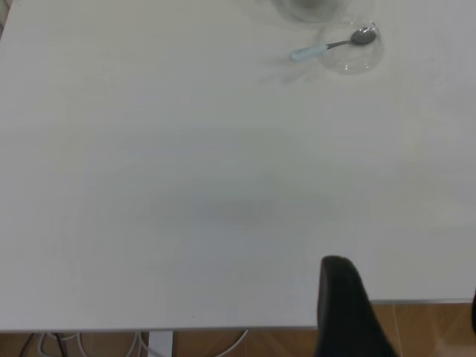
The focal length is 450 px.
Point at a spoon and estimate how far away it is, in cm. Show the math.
Position in the image: (364, 36)
Edges: (292, 60), (375, 32)
Size in the image = sqrt((375 - 292)^2 + (60 - 32)^2) = 88 px
True size: about 11.9 cm
Distance from the camera = focal length * true size / size in the image = 450 * 11.9 / 88 = 60.9 cm
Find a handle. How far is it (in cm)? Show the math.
Position in the image: (298, 55)
Edges: (289, 57), (327, 49)
Size in the image = sqrt((327 - 289)^2 + (57 - 49)^2) = 39 px
True size: about 5.1 cm
Distance from the camera = focal length * true size / size in the image = 450 * 5.1 / 39 = 58.8 cm
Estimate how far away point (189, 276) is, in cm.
47.1
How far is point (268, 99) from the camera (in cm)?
56.7
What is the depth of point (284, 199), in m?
0.508
